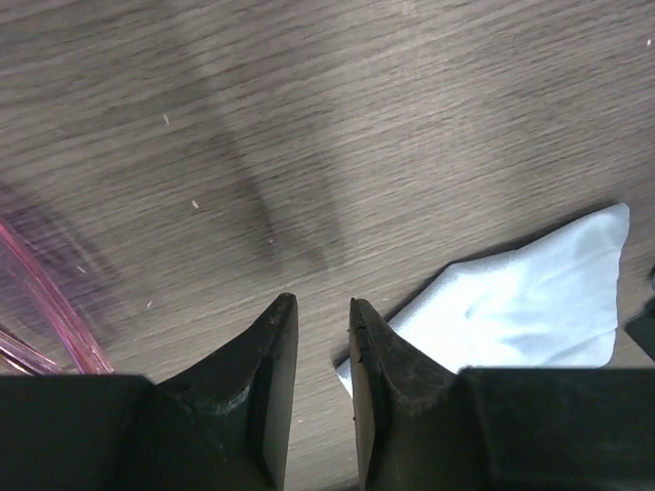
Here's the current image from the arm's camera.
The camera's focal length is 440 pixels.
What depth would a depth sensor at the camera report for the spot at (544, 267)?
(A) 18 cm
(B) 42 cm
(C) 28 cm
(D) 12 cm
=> A
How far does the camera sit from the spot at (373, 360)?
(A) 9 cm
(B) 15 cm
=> A
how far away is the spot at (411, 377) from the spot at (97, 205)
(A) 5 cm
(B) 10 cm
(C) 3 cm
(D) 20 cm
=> B
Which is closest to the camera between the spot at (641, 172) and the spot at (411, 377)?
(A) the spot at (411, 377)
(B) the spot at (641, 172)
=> A
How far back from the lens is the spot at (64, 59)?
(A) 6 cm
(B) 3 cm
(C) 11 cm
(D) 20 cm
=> C
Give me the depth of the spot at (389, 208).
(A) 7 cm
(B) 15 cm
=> B
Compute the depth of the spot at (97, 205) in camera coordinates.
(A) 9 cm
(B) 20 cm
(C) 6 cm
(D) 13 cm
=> D
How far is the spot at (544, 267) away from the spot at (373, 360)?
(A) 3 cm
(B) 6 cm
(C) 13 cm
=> C
